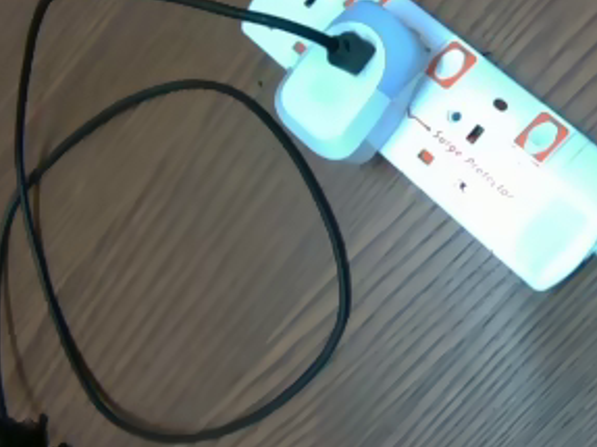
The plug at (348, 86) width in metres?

around 0.07 meters

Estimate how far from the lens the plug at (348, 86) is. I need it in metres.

around 0.29 meters

